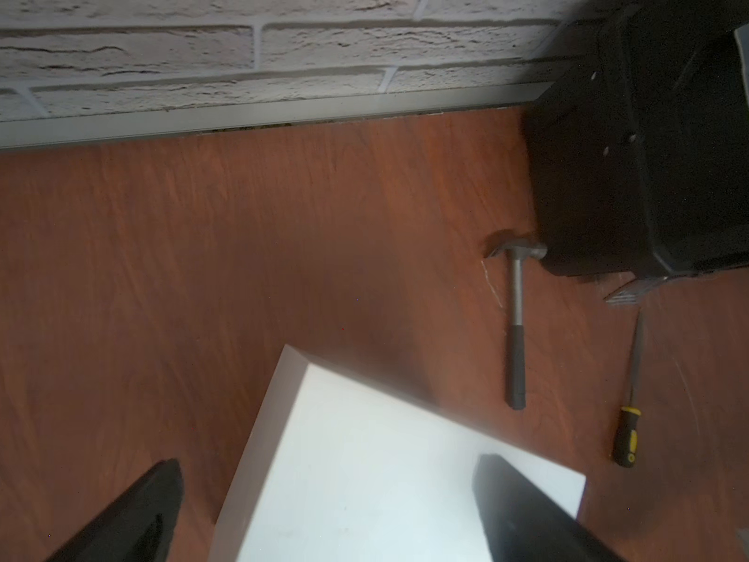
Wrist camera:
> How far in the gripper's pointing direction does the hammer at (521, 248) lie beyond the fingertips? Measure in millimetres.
256 millimetres
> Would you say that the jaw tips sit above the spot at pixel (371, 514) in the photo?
yep
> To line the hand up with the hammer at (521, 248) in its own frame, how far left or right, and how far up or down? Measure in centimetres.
right by 20.3 centimetres and down by 3.1 centimetres
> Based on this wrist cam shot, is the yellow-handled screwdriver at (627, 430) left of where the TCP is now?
nope
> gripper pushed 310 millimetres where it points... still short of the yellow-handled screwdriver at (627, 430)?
nope
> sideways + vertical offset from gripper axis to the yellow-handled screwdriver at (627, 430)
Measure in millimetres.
right by 331 millimetres and down by 206 millimetres
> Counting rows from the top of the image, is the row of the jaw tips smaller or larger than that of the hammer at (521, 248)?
larger
